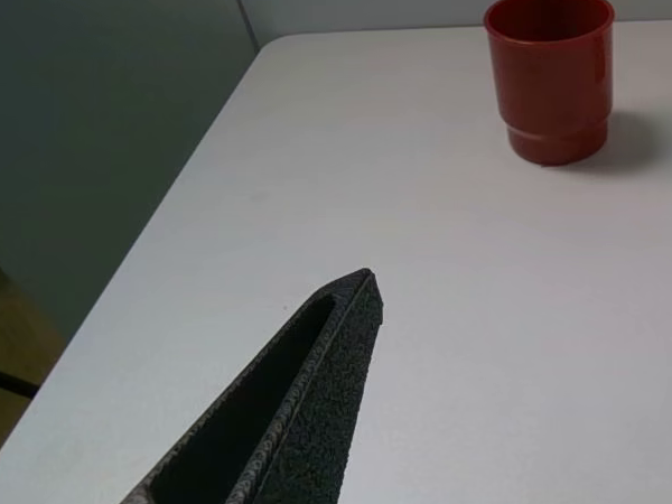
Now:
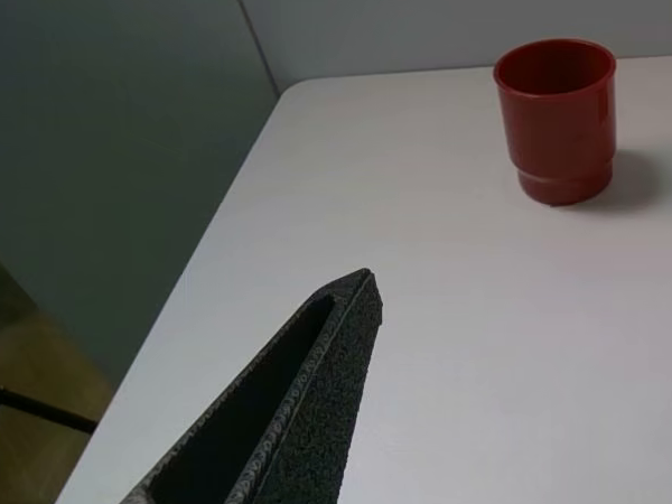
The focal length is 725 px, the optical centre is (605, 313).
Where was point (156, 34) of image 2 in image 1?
out of view
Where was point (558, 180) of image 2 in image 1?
[550, 138]
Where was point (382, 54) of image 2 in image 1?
[368, 9]
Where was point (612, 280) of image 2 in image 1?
[605, 242]
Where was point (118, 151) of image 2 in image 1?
[87, 108]
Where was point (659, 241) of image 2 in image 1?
[656, 203]
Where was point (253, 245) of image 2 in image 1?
[223, 200]
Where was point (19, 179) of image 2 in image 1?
out of view
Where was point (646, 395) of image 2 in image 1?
[640, 362]
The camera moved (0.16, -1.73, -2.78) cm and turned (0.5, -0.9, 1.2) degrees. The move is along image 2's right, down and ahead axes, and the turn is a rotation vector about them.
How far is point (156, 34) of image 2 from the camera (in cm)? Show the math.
Match in image 1: out of view, so can't triangulate
Estimated depth ≈ 65.0 cm
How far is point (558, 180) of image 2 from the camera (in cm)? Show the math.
Match in image 1: (550, 138)
Lens distortion: small
With the camera's turn undone = (550, 138) rotated by (-0.5, 0.9, -1.2) degrees = (558, 146)
Parallax in y = 146 − 180 = -34 px
Pixels from centre = 146 − 313 = -167 px
Depth = (focal length × move down − pixels from centre × move ahead) ÷ parallax = (725 × (-1.73) − (-167) × (-2.78)) ÷ (-34) = (-1254.25 − 464.26) ÷ (-34) = -1718.51 ÷ (-34) = 50.5 cm
